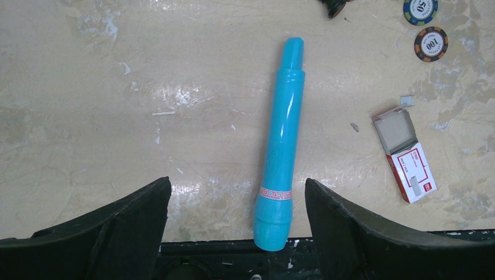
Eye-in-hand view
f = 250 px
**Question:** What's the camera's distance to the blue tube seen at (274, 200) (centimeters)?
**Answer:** 27.0 centimeters.

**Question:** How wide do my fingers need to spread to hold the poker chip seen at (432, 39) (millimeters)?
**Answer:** 41 millimeters.

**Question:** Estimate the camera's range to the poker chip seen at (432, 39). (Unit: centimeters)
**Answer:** 29.2 centimeters.

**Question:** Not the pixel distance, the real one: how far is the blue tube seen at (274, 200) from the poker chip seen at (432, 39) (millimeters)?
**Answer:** 265 millimeters.

